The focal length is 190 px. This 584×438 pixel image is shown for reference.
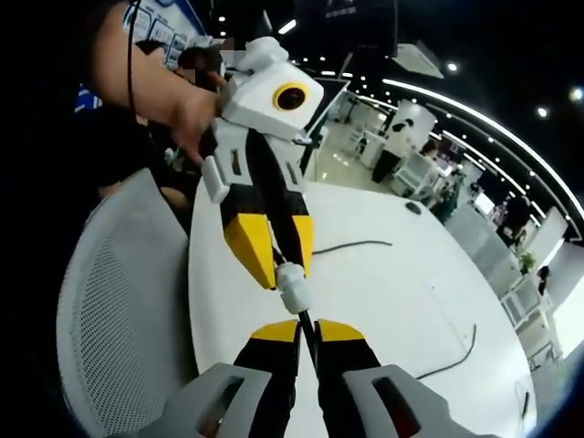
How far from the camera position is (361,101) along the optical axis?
472.1 centimetres

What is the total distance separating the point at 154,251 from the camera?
0.774ft

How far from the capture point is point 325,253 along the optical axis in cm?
43.2

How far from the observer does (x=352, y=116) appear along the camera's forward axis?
16.176 feet

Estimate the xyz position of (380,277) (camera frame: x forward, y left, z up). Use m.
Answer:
(0.426, -0.189, -0.123)

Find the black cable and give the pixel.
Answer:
[308,336]

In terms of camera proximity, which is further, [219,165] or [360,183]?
[360,183]

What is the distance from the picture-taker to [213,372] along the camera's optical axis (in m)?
0.046

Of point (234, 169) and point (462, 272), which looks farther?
point (462, 272)

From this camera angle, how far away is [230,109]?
0.386 feet

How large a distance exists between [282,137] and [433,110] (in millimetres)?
6178

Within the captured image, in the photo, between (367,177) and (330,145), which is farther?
(330,145)

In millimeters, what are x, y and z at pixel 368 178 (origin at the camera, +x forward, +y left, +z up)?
(3440, -1271, 915)

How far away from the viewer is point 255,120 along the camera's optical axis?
13.4cm

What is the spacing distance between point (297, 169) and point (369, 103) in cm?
624.3

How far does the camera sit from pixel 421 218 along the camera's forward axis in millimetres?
839

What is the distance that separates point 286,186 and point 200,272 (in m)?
0.240

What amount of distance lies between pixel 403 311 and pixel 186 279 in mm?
449
